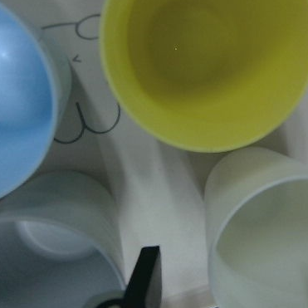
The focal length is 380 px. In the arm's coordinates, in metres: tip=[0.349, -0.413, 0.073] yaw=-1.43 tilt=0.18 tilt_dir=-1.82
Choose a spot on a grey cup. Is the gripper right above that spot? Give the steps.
Grey cup: at (32, 248)
Where the gripper would land: (209, 197)
Offset right in the picture ~ -0.104 m
Offset up in the picture ~ -0.021 m
Picture right, in the arm's axes = (cos(yaw), sin(yaw)) = (cos(-1.43), sin(-1.43)) = (0.140, -0.990)
Picture up, in the arm's axes = (-sin(yaw), cos(yaw)) = (0.990, 0.140)
Move = offset right * picture right + offset up * picture up = -0.104 * (0.140, -0.990) + (-0.021) * (0.990, 0.140) = (-0.035, 0.100) m
New position = tip + move = (0.349, -0.413) + (-0.035, 0.100) = (0.314, -0.313) m
Length of the move = sqrt((-0.035)**2 + 0.100**2) = 0.106 m
Lined up (within 0.02 m)? 0.106 >= 0.02, so no
